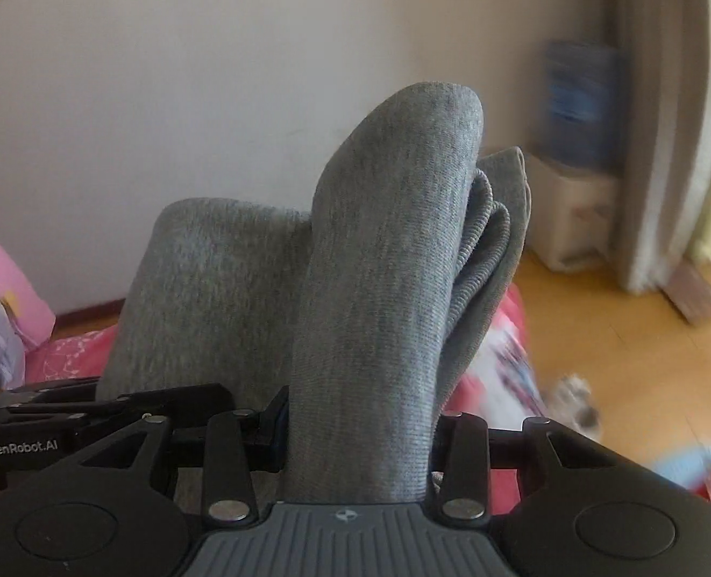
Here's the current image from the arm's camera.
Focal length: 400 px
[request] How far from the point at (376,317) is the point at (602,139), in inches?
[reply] About 48.0 inches.
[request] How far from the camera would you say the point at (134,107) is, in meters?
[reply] About 0.967 meters.
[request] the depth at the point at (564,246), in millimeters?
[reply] About 1216 millimeters.
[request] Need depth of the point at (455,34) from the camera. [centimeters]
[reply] About 96.2 centimeters.
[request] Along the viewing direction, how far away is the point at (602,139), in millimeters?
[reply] About 965 millimeters.
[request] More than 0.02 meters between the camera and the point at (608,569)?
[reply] Yes.
